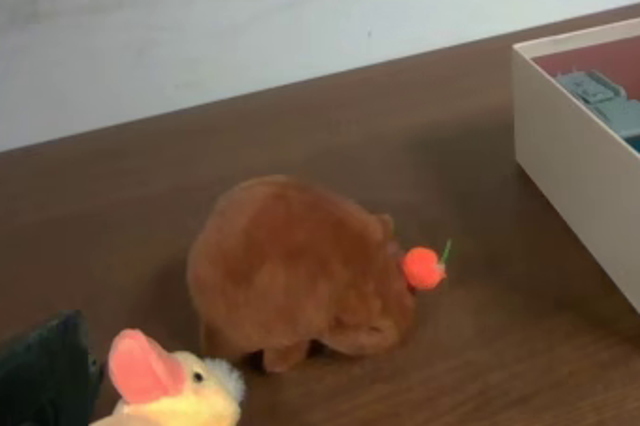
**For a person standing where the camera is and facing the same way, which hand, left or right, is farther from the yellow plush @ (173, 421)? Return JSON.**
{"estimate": "right"}

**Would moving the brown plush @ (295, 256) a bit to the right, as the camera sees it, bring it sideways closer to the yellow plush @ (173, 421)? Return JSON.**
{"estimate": "no"}

